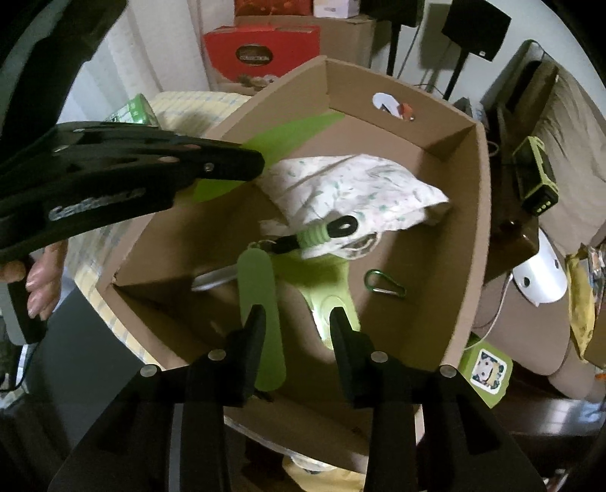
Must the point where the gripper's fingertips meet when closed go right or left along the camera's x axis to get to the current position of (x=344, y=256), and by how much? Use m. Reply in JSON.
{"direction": "right", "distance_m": 0.037}

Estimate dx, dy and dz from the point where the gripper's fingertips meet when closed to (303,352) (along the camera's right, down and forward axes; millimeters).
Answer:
(4, 52, 62)

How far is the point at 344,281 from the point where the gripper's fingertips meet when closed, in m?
0.071

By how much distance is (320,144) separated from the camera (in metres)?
0.278

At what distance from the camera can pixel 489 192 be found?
14.8 centimetres

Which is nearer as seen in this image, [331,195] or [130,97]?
[331,195]

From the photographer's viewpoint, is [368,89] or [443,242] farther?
[368,89]

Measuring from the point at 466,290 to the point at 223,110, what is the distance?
1.298 feet

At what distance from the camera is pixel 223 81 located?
0.562 metres

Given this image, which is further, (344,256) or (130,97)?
(130,97)

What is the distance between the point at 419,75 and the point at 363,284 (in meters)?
0.960

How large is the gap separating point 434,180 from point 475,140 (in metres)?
0.086

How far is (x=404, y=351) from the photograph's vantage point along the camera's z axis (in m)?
0.162

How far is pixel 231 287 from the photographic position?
212 mm

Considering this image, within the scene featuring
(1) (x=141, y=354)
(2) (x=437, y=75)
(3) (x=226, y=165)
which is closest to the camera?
(3) (x=226, y=165)

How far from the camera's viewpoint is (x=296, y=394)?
177 millimetres

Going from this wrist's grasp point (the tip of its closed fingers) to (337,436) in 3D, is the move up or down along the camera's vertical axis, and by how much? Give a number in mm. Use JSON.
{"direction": "down", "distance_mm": 90}

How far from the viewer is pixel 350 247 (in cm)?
18.3

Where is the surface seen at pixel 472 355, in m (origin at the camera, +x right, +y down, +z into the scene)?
(0.464, 0.274, 0.441)

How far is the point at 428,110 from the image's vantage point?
220mm

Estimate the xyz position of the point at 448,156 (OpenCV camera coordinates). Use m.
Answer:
(0.213, -0.136, 0.259)

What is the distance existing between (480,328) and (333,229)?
0.510m

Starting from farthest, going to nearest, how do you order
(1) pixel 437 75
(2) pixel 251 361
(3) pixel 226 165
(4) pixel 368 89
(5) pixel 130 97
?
(1) pixel 437 75 → (5) pixel 130 97 → (4) pixel 368 89 → (3) pixel 226 165 → (2) pixel 251 361

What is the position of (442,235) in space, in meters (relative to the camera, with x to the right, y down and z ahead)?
(0.143, -0.016, 0.199)

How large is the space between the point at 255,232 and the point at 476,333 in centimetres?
55.5

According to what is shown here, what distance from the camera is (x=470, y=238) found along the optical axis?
0.141m

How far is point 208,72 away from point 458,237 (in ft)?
2.522
